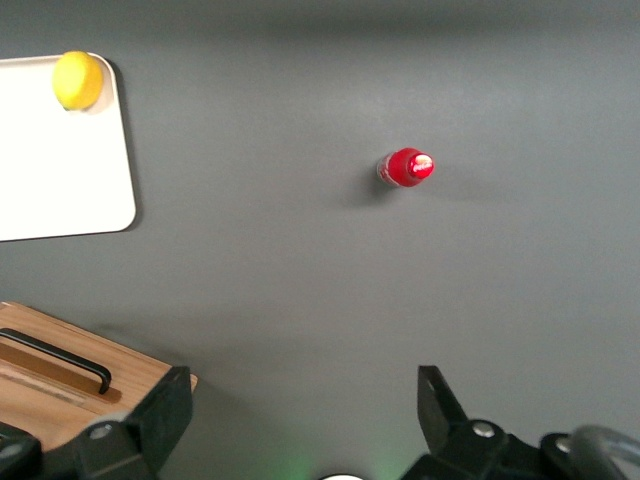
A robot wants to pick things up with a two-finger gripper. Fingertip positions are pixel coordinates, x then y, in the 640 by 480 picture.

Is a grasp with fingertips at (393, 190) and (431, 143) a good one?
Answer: Yes

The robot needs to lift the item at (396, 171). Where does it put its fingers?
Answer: [[390, 187], [433, 147]]

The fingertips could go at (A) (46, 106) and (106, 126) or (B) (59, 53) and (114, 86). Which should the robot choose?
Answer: B

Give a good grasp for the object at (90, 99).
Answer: [[81, 50], [81, 116]]

